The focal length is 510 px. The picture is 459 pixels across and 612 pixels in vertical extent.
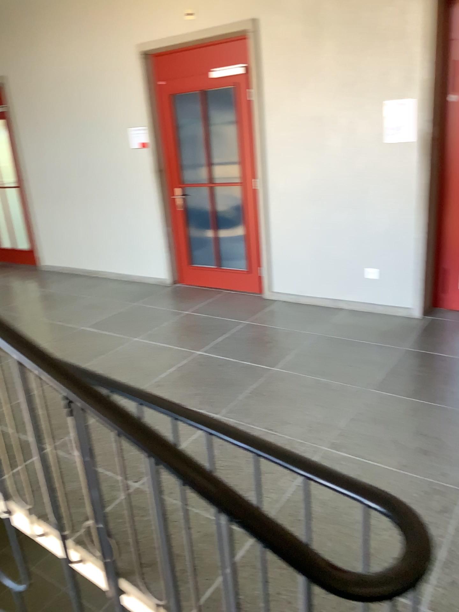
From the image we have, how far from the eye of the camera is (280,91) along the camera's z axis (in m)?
4.33

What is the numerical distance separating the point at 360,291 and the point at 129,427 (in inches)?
151

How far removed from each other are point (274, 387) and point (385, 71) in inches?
98.9

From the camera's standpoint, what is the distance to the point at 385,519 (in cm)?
130

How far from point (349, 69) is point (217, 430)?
3.17 m

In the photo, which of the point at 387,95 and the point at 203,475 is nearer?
the point at 203,475

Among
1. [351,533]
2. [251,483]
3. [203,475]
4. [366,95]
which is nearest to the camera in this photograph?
[203,475]

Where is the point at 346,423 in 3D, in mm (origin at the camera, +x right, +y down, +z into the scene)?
(658, 689, 2820)

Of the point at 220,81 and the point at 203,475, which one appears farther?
the point at 220,81

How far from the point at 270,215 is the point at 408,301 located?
1.48m

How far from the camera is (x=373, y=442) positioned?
2631mm

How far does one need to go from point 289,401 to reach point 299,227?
6.64ft

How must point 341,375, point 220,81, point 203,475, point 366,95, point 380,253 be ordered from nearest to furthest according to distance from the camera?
point 203,475, point 341,375, point 366,95, point 380,253, point 220,81

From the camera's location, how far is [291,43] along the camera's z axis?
13.6 feet

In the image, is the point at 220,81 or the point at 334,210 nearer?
the point at 334,210

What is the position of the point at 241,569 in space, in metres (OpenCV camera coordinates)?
(0.05, 1.02, 1.92)

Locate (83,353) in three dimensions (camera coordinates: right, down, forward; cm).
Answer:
(-116, 44, 405)

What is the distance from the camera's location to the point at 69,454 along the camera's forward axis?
8.44 feet

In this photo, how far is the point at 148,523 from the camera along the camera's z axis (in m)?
2.13

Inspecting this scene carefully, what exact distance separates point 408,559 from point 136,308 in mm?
4295

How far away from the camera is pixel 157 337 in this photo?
424 cm

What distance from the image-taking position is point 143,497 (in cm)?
232

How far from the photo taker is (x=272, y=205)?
4727 millimetres
